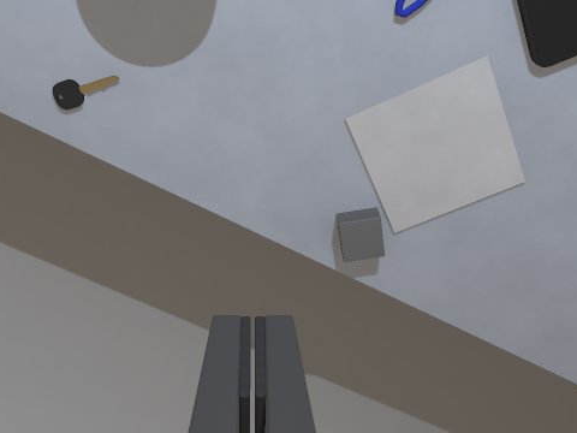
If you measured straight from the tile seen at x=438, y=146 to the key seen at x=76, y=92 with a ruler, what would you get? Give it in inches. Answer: 10.6in
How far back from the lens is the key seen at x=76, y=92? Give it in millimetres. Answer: 421mm
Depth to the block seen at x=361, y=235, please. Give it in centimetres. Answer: 46.7cm
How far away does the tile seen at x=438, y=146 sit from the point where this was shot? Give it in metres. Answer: 0.451m
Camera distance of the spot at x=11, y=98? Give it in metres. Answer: 0.425m
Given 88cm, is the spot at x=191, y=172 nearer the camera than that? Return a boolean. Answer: True
